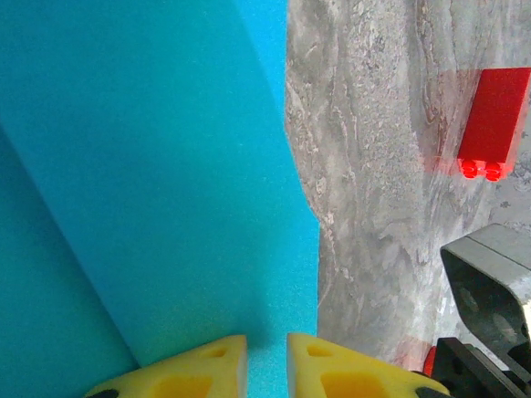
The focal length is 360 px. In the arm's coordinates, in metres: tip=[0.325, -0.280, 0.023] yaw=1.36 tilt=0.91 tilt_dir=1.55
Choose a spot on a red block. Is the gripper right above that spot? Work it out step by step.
Red block: at (493, 135)
Going straight down, the gripper lands at: (263, 353)
Gap right in the image ≈ 0.257 m
Gap up in the image ≈ 0.043 m
Image right, in the arm's axes = (cos(yaw), sin(yaw)) = (cos(1.36), sin(1.36)) = (0.209, 0.978)
Image up, in the arm's axes = (-sin(yaw), cos(yaw)) = (-0.978, 0.209)
Move = gap right · image right + gap up · image up = 0.257 · (0.209, 0.978) + 0.043 · (-0.978, 0.209) = (0.012, 0.260) m
Goal = tip + move = (0.325, -0.280) + (0.012, 0.260) = (0.337, -0.020) m
Distance to move = √(0.012² + 0.260²) = 0.260 m
Lined up (within 0.02 m)? 0.260 ≥ 0.02, so no
